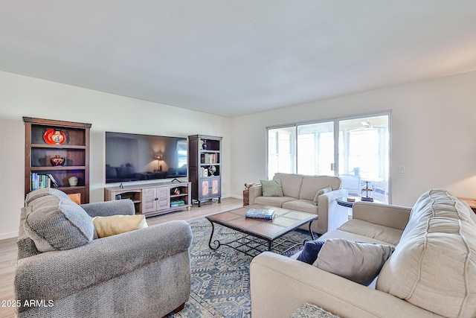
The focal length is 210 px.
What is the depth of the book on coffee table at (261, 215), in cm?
250.4
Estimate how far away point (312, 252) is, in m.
1.18
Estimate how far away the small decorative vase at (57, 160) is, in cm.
331.1
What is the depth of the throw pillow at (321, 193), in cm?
335.5
